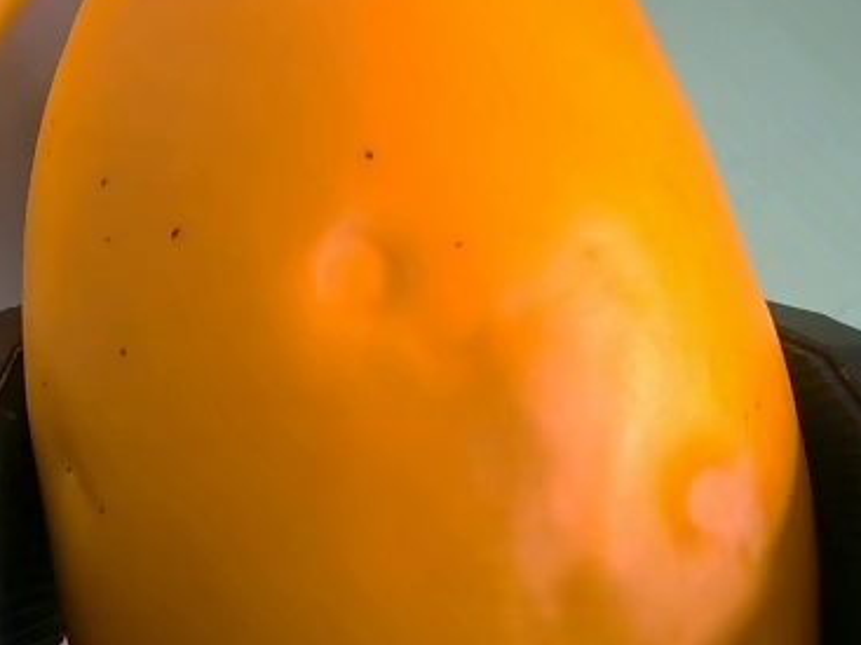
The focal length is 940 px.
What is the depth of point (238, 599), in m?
0.059
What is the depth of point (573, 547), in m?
0.057
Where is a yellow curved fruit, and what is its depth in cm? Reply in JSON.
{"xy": [414, 413], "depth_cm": 5.8}
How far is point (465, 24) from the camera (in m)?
0.063
